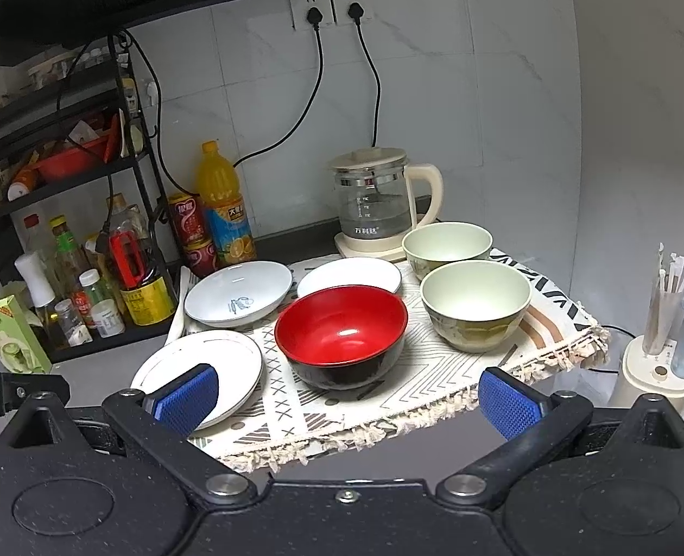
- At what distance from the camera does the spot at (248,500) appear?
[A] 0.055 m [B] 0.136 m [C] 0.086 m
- [A] 0.055 m
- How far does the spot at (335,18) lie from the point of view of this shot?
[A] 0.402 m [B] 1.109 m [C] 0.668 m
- [C] 0.668 m
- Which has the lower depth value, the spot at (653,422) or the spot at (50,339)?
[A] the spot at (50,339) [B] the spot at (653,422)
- [B] the spot at (653,422)
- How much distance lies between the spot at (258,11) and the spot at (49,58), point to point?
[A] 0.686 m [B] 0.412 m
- [B] 0.412 m
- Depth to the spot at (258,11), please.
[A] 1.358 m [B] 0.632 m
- [B] 0.632 m
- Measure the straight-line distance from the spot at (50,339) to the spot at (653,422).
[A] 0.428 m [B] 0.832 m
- [B] 0.832 m
